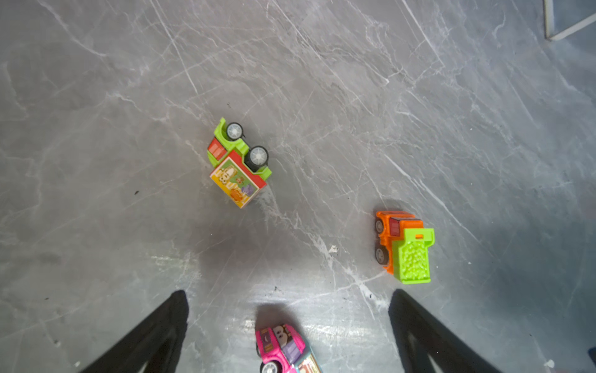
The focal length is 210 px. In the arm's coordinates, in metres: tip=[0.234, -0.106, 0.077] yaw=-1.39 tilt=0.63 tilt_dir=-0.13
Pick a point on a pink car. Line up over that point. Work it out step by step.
Pink car: pixel (286, 349)
Going straight down, the gripper lands at: (269, 265)
Error right in the picture ~ 0.007 m
Error up in the picture ~ -0.042 m
Picture right, in the arm's axes = (cos(yaw), sin(yaw)) = (cos(-1.39), sin(-1.39)) = (0.180, -0.984)
Picture up, in the arm's axes = (-sin(yaw), cos(yaw)) = (0.984, 0.180)
Move = error right * picture right + error up * picture up = 0.007 * (0.180, -0.984) + (-0.042) * (0.984, 0.180) = (-0.040, -0.014) m
Target = tip + move = (0.234, -0.106) + (-0.040, -0.014) = (0.194, -0.120) m
Distance to move = sqrt((-0.040)**2 + (-0.014)**2) = 0.042 m
Lined up already (within 0.02 m)? 0.042 >= 0.02, so no
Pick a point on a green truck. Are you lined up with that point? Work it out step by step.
Green truck: pixel (238, 163)
Going straight down, the gripper lands at: (269, 265)
Error right in the picture ~ -0.024 m
Error up in the picture ~ 0.067 m
Picture right, in the arm's axes = (cos(yaw), sin(yaw)) = (cos(-1.39), sin(-1.39)) = (0.180, -0.984)
Picture up, in the arm's axes = (-sin(yaw), cos(yaw)) = (0.984, 0.180)
Move = error right * picture right + error up * picture up = -0.024 * (0.180, -0.984) + 0.067 * (0.984, 0.180) = (0.062, 0.036) m
Target = tip + move = (0.234, -0.106) + (0.062, 0.036) = (0.296, -0.070) m
Distance to move = sqrt(0.062**2 + 0.036**2) = 0.072 m
Lined up (within 0.02 m)? 0.072 >= 0.02, so no
